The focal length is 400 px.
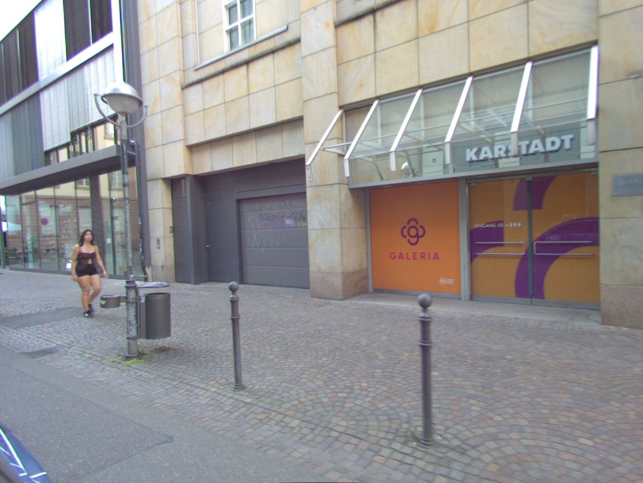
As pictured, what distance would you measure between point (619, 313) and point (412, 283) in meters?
3.65

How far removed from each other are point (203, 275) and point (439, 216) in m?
7.07

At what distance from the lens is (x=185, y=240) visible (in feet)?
39.0

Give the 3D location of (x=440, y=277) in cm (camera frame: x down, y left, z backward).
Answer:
(69, -238, -802)

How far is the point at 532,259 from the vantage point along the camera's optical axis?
7052 mm

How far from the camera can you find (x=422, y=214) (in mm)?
8185

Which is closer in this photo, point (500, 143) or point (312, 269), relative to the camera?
point (500, 143)

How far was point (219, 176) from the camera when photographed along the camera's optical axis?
37.5 ft

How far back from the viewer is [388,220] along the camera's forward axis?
28.4ft

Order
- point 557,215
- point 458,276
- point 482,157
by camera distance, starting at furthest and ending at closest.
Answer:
point 458,276, point 557,215, point 482,157

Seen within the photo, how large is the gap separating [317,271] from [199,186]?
5.15 meters

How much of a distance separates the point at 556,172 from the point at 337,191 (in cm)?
391

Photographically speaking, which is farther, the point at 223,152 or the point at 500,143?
the point at 223,152

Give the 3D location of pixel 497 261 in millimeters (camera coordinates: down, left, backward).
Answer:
(347, -3250, -7405)

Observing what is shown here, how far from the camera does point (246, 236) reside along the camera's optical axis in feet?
36.0

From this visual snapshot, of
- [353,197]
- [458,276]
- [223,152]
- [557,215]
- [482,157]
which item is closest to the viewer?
[482,157]

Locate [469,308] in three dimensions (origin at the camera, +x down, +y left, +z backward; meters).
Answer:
(1.15, -2.63, -7.12)

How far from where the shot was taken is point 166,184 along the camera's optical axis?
12.1m

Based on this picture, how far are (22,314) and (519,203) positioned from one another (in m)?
10.2

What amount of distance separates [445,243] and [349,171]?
103 inches

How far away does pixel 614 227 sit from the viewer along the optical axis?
5450mm

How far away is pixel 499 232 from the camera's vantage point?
289 inches

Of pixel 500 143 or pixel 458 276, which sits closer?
pixel 500 143
